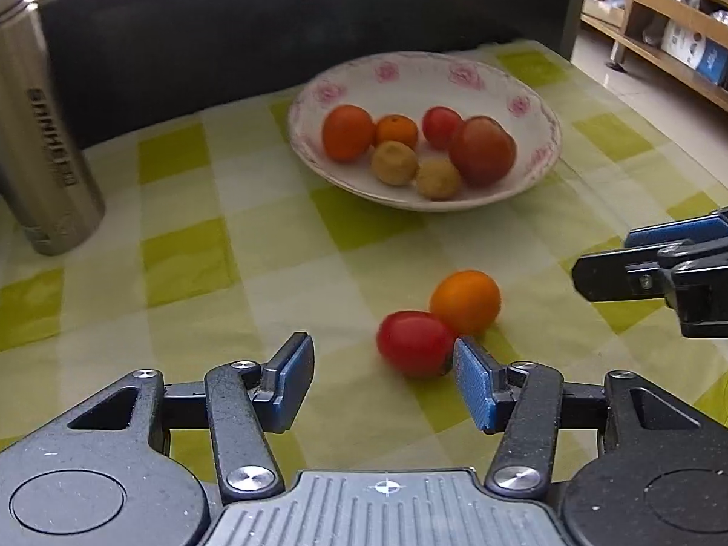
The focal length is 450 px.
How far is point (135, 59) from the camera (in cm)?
28.5
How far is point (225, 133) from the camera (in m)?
0.325
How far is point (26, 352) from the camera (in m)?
0.186
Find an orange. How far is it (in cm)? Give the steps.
Position in the image: (466, 302)
Edges: (442, 280), (494, 321)
Size in pixels = sqrt((494 - 442)**2 + (321 - 280)**2) = 66 px
True size ~ 3.1 cm
Distance = focal length * true size / size in pixels = 450 * 3.1 / 66 = 21.1 cm
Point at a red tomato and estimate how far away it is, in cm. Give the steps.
Position in the image: (416, 343)
Edges: (410, 376), (419, 311)
Size in pixels = sqrt((419 - 410)**2 + (376 - 311)**2) = 66 px
True size ~ 2.9 cm
Distance = focal length * true size / size in pixels = 450 * 2.9 / 66 = 19.8 cm
